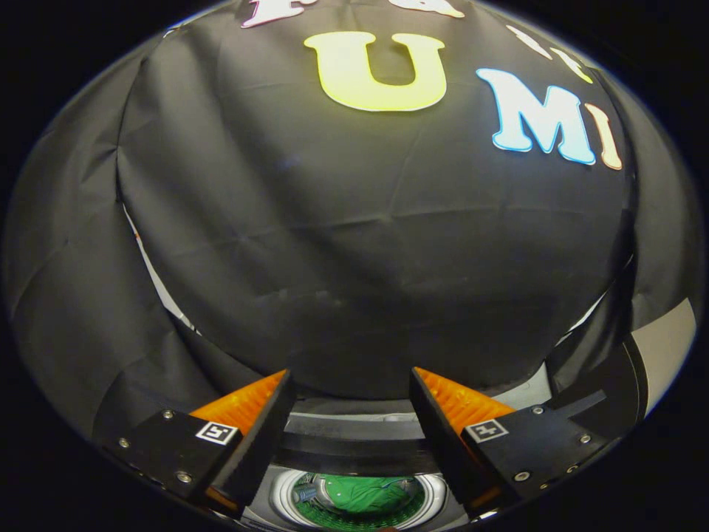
From the camera's viewpoint, the farther of the surface at [464, 261] and the surface at [366, 181] is the surface at [464, 261].
From the look of it, the surface at [439, 125] is 414 mm from the camera.
Of the surface at [210, 307] and the surface at [326, 371], the more remote from the camera is the surface at [326, 371].
